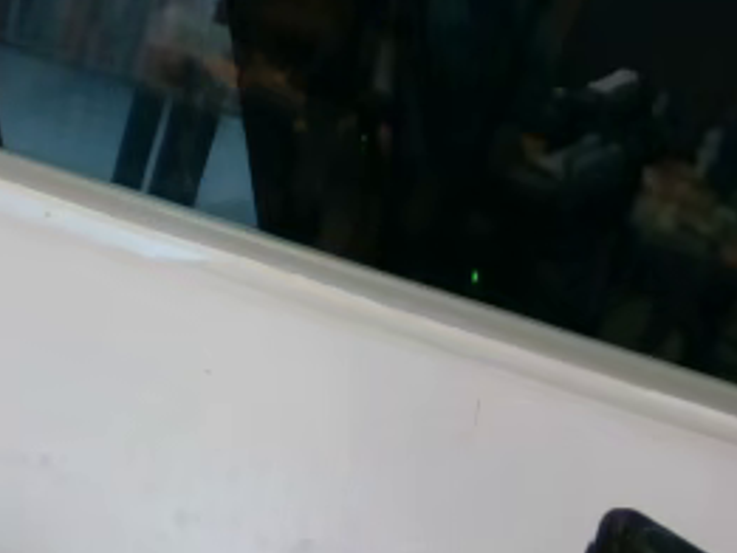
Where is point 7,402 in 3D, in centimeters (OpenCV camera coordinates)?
(-29.1, 10.2, 70.5)

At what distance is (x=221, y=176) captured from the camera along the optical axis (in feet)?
2.23

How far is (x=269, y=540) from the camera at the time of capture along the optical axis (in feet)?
2.46

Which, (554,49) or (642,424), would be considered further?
(642,424)

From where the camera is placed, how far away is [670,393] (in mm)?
710

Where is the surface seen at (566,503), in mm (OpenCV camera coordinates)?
(143, 170, 732)

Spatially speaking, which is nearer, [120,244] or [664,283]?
[120,244]

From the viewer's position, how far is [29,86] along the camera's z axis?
65.0 cm

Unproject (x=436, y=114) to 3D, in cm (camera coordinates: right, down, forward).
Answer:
(4.5, -11.6, 66.6)

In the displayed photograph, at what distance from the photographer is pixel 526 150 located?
2.220 feet

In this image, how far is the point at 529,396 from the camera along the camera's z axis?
0.70 metres

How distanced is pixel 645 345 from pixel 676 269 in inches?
2.48

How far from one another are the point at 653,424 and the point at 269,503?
0.29 metres

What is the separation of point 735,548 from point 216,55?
20.89 inches

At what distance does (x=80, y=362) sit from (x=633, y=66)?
454mm

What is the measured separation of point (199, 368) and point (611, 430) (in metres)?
0.30

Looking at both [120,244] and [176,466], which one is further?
[176,466]

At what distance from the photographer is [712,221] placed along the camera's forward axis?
69.8 centimetres

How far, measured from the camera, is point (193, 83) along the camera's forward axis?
65.3 centimetres

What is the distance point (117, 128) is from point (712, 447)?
491mm

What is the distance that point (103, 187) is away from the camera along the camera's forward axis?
67.4 centimetres
